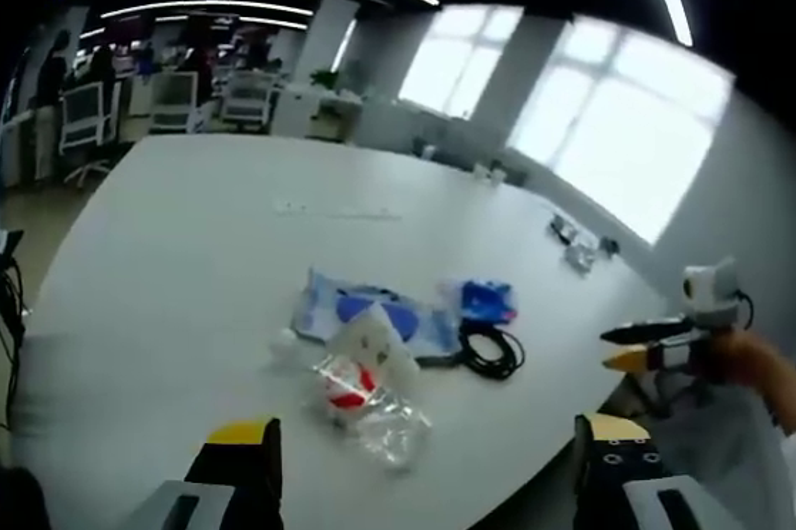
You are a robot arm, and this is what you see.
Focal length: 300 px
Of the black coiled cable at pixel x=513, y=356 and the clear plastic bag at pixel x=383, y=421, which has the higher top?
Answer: clear plastic bag
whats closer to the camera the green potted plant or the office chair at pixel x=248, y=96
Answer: office chair
